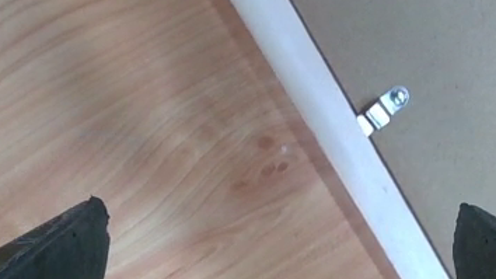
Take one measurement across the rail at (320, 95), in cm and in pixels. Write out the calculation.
Actual size ≈ 1.7 cm
Edges: (297, 110), (338, 84)
Size in the image = √((338 - 297)² + (110 - 84)²) = 49 px
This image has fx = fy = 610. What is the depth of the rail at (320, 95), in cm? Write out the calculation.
Distance = focal length · actual size / size in the image = 610 · 1.7 / 49 = 21.2 cm
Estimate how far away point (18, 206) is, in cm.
21.5
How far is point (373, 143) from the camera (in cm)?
22.1
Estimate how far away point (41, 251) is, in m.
0.107
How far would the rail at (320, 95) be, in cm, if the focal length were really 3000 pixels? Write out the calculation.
Distance = focal length · actual size / size in the image = 3000 · 1.7 / 49 = 104.1 cm
